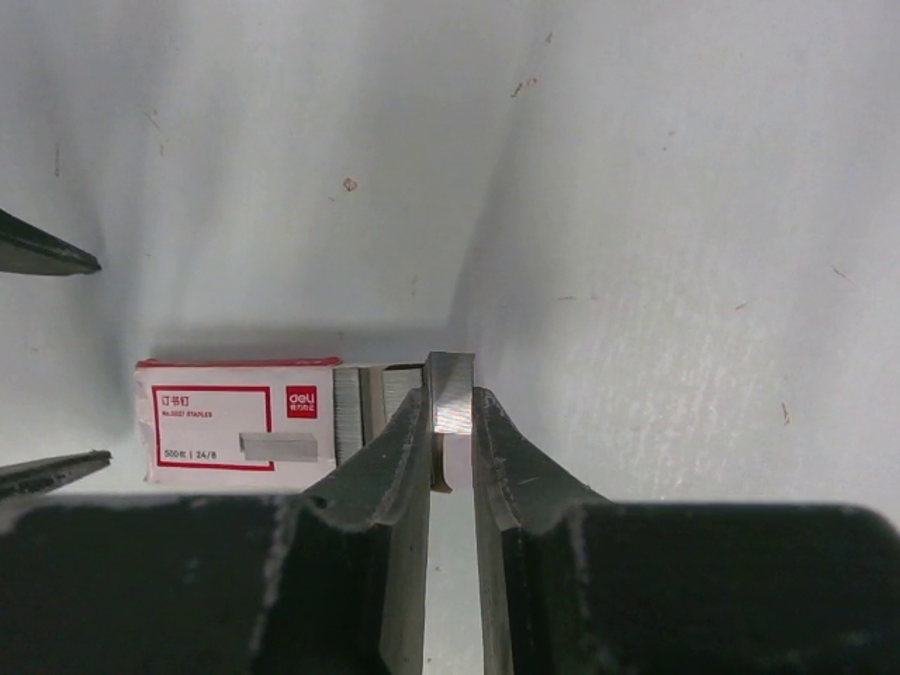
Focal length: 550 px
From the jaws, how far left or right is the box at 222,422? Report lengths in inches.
left 3
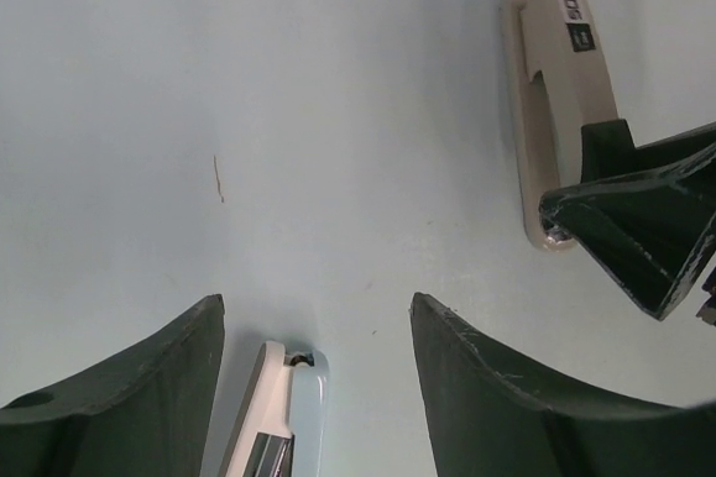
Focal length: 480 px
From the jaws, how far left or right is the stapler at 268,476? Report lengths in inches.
left 1
